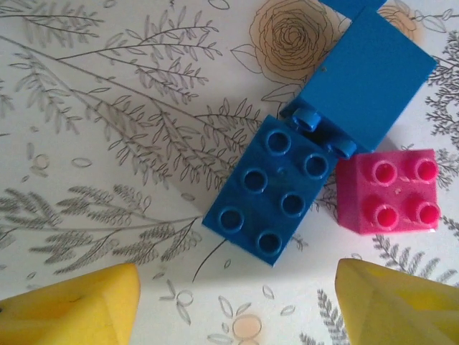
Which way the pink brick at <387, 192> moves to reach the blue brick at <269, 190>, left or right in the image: left.
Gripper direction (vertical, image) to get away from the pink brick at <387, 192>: down.
